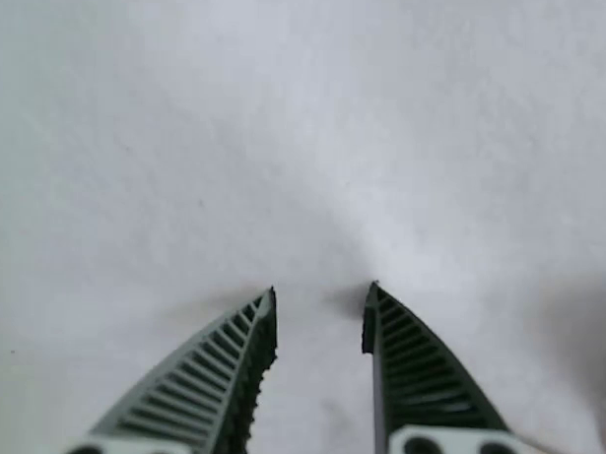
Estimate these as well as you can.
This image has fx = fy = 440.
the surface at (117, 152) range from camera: 12.1cm
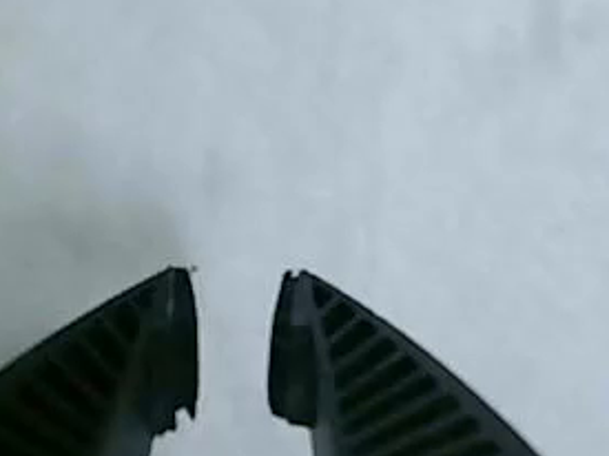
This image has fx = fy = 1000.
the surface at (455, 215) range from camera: 18.3cm
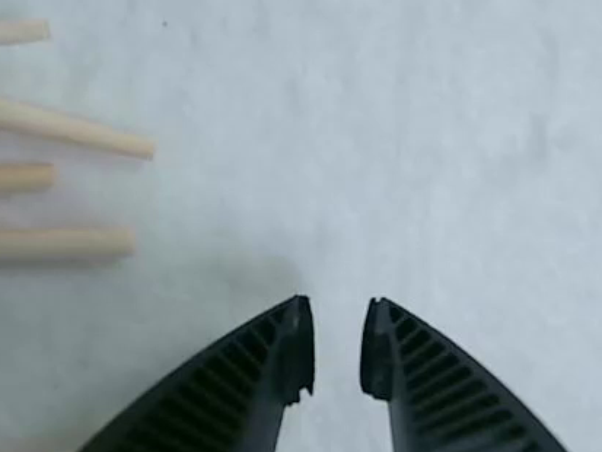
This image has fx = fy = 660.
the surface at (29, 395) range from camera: 15.0cm
